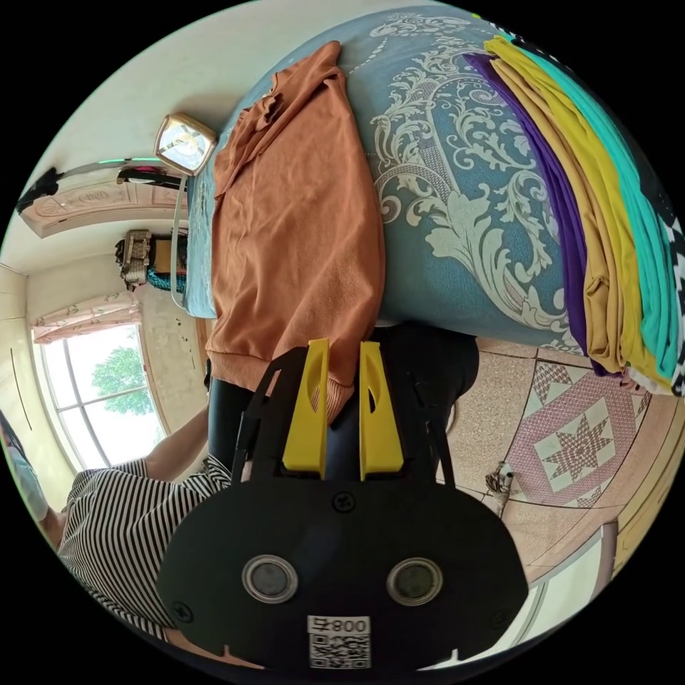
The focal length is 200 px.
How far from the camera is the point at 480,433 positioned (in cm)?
64.6

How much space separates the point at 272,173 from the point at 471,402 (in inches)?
36.40

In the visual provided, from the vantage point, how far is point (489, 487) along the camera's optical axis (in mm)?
613

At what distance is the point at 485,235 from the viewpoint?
128 millimetres

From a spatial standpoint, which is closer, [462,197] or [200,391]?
[462,197]

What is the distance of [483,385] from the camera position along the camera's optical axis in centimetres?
62.8

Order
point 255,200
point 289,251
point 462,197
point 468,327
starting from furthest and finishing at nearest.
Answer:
1. point 255,200
2. point 289,251
3. point 468,327
4. point 462,197

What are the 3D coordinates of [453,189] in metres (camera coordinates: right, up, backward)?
(0.101, 0.148, -0.135)

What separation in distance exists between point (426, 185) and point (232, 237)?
49.3cm

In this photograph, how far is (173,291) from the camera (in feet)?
3.000

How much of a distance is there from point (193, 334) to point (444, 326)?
3565 millimetres

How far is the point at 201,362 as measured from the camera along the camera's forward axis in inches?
111.85

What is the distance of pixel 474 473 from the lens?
0.665 metres

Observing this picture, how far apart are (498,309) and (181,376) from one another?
3.776m

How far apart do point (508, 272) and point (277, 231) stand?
0.305 m

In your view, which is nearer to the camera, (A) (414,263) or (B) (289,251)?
(A) (414,263)

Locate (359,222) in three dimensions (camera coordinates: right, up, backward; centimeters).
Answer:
(1.4, 12.7, -17.9)

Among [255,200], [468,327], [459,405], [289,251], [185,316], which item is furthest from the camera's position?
[185,316]

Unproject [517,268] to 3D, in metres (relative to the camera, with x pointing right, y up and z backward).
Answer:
(0.139, 0.064, -0.117)

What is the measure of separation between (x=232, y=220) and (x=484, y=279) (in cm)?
59.9

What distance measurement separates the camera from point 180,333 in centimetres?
250.6

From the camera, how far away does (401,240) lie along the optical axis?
179mm

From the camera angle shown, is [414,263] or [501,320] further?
[414,263]
